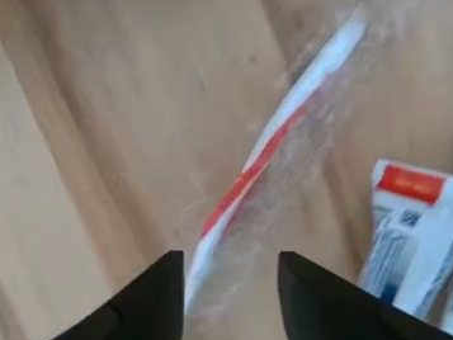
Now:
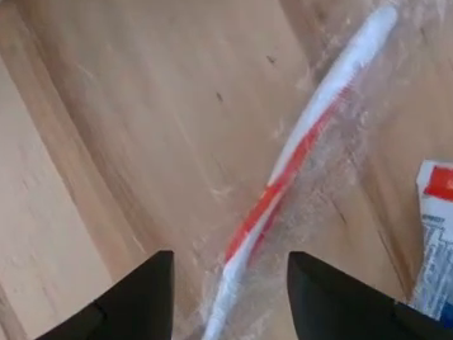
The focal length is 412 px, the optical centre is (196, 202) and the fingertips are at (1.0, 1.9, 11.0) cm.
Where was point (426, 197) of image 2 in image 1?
[378, 190]
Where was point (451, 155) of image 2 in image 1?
[400, 154]
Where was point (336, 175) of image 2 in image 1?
[303, 167]
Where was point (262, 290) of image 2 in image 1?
[231, 266]
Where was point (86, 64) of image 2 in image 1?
[81, 47]
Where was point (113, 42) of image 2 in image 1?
[108, 31]
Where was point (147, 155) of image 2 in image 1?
[133, 137]
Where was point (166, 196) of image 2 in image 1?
[149, 176]
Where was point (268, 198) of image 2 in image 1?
[242, 184]
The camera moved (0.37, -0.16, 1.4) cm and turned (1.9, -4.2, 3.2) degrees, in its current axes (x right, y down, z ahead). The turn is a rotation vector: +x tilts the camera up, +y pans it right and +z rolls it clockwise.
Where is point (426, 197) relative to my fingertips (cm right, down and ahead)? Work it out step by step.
Match in image 1: (378, 190)
Lens distortion: small, but the point shifts too little to triangulate reliably
Estimated depth ~ 12.3 cm
Right of the camera = (x - centre x) * depth / focal length = (426 - 196) * 12.3 / 412 = 6.9 cm
Down from the camera = (y - centre y) * depth / focal length = (197 - 202) * 12.3 / 412 = -0.1 cm
From the fingertips = (right, down, depth) - fingertips = (6.9, -0.1, 12.3) - (1.0, 1.9, 11.0) = (5.9, -2.0, 1.3) cm
Between the fingers? no
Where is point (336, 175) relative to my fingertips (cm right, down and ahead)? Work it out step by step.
Match in image 1: (303, 167)
Lens distortion: small
Without the rotation = (303, 167) rotated by (-1.9, 4.2, -3.2) degrees = (334, 173)
Disparity in x = 334 - 336 = -2 px, too small to triangulate
Estimated depth ~ 13.3 cm
Right of the camera = (x - centre x) * depth / focal length = (336 - 196) * 13.3 / 412 = 4.5 cm
Down from the camera = (y - centre y) * depth / focal length = (175 - 202) * 13.3 / 412 = -0.9 cm
From the fingertips = (right, down, depth) - fingertips = (4.5, -0.9, 13.3) - (1.0, 1.9, 11.0) = (3.5, -2.8, 2.3) cm
Between the fingers? no
